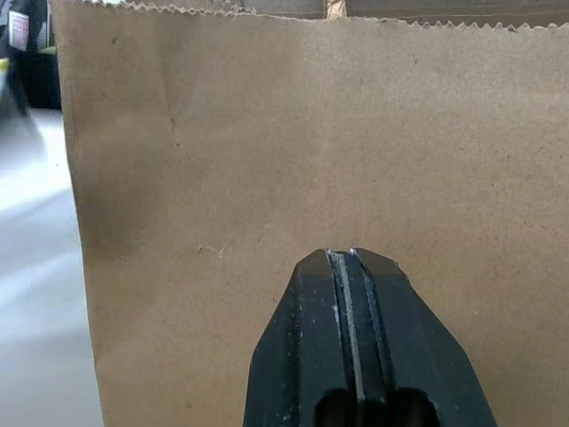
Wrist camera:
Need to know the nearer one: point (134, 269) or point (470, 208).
Point (470, 208) is closer to the camera.
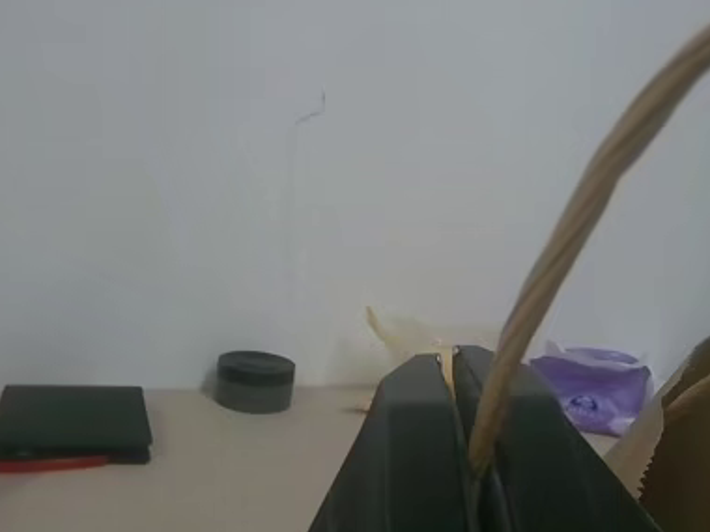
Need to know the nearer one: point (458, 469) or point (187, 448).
Point (458, 469) is closer to the camera.
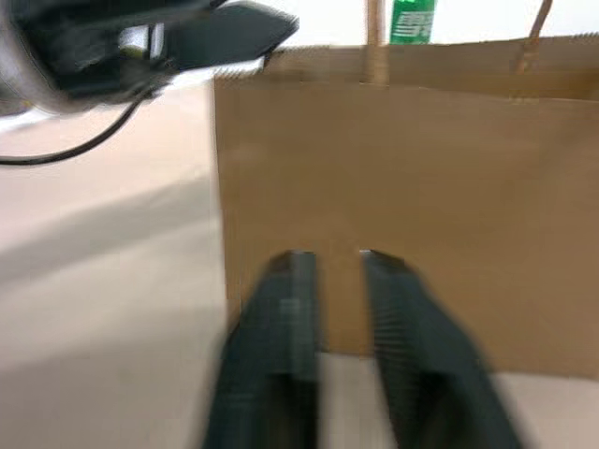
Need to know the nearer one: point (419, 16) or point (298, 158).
Point (298, 158) is closer to the camera.
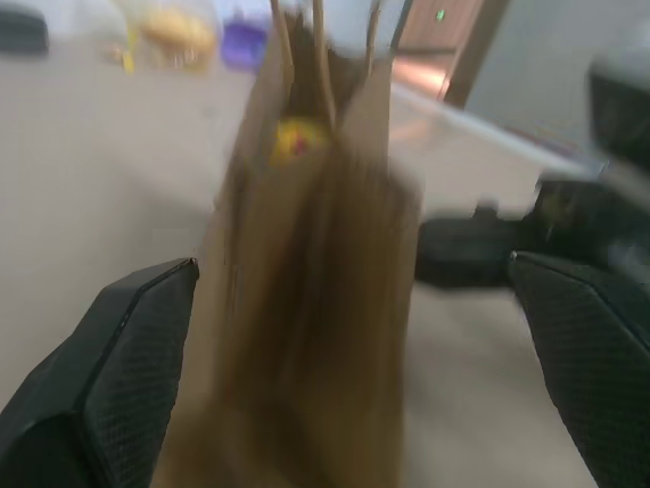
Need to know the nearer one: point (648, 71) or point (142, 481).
Point (142, 481) is closer to the camera.
